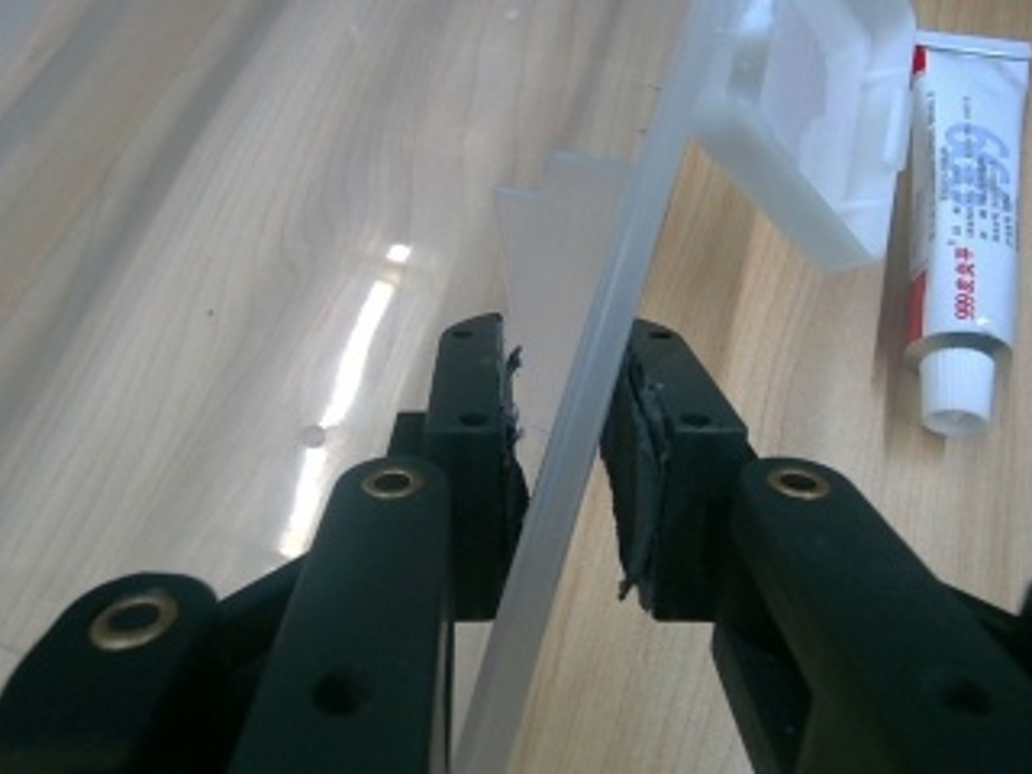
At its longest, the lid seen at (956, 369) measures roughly 19 millimetres.
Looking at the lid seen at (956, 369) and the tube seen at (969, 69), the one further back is the tube.
